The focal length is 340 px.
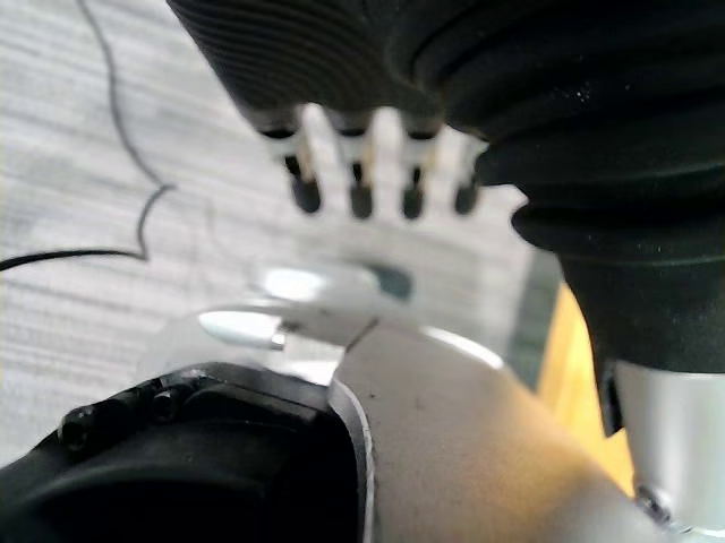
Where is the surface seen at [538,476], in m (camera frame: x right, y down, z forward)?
(0.041, 0.047, 0.084)

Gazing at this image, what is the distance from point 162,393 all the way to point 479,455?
8.6cm

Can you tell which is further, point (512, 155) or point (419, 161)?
point (419, 161)

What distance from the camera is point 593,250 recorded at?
6.3 centimetres

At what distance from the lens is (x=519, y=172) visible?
6.6 cm

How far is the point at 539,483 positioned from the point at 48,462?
108mm

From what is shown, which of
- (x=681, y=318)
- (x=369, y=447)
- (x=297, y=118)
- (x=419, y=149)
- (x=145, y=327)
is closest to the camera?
(x=681, y=318)

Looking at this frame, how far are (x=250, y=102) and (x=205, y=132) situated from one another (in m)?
0.477

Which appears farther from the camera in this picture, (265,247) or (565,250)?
(265,247)

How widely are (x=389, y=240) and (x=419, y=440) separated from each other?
0.463 meters

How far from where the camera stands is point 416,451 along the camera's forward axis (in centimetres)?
8.5

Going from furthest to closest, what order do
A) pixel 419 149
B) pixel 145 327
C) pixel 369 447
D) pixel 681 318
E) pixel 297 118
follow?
1. pixel 145 327
2. pixel 419 149
3. pixel 297 118
4. pixel 369 447
5. pixel 681 318

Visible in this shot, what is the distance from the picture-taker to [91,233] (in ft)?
1.511

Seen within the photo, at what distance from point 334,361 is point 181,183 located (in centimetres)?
45.8

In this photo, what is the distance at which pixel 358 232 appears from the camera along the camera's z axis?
531mm

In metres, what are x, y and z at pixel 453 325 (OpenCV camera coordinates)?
(0.136, 0.067, 0.561)

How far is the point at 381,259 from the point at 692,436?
47.5cm

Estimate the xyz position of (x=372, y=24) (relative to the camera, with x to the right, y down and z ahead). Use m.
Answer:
(0.000, -0.050, 0.065)

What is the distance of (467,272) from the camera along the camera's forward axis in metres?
0.567

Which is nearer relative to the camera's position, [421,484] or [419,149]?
[421,484]

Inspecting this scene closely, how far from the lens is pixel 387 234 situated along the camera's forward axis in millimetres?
540

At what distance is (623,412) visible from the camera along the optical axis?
8.2 cm

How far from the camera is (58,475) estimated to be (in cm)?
6.5
